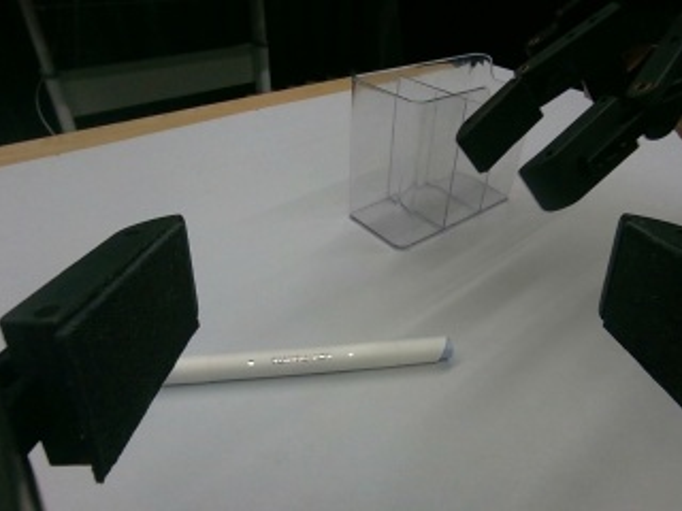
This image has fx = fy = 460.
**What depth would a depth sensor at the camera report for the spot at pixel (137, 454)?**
7.9in.

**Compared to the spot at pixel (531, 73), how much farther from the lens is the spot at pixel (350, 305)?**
Roughly 2.7in farther from the camera.

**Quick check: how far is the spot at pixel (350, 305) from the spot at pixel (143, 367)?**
About 8.0in, straight-line.

